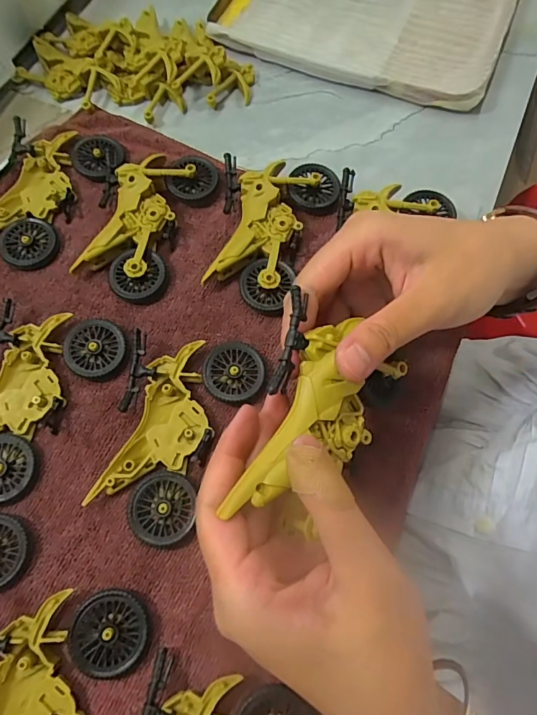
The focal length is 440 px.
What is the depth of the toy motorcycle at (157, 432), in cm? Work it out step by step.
Edge pixels: (205, 343), (129, 514)
Actual span ≈ 10.6 cm
Span in pixels = sqrt((205 - 129)^2 + (514 - 343)^2) = 187 px
Depth = focal length * actual span / span in pixels = 440 * 10.6 / 187 = 24.9 cm
